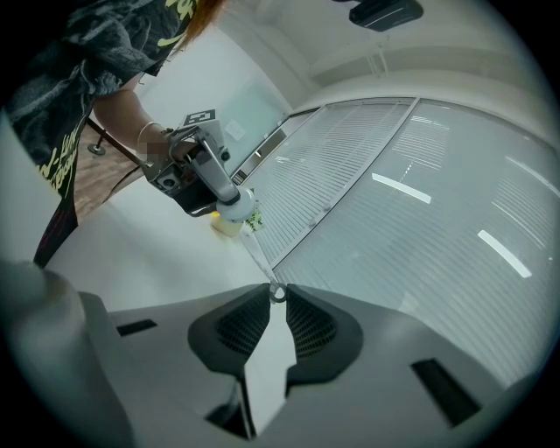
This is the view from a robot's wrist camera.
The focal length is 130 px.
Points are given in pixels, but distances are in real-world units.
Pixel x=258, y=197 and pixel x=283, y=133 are 1.71 m apart.
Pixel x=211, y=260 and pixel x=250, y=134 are 2.25 m apart.
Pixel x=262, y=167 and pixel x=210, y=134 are 1.21 m apart.
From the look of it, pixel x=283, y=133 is 2.04 m from the camera.
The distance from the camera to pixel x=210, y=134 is 0.17 m.
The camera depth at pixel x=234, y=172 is 2.13 m.
